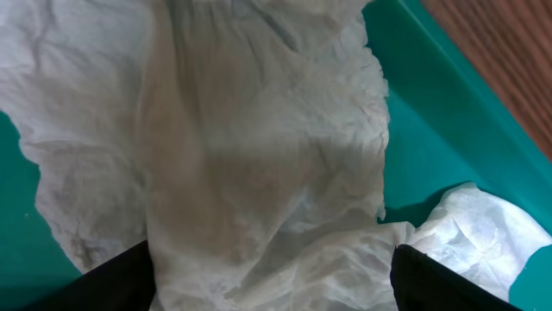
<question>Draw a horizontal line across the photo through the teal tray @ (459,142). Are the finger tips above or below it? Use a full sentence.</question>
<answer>In the photo, the finger tips are below the teal tray @ (459,142).</answer>
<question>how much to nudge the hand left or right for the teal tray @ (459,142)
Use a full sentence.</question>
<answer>The TCP must translate sideways to align with the teal tray @ (459,142), by 2.5 inches to the right.</answer>
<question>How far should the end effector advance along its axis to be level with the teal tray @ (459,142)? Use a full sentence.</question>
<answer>The remaining forward travel before the fingers are even with the teal tray @ (459,142) is 0.7 inches.</answer>
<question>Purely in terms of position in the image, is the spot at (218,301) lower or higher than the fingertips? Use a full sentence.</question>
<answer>The spot at (218,301) is lower in the image.</answer>
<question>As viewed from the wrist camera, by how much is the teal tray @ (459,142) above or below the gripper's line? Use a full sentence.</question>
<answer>Relative to where the jaws point in the wrist view, the teal tray @ (459,142) is 1.4 inches up.</answer>
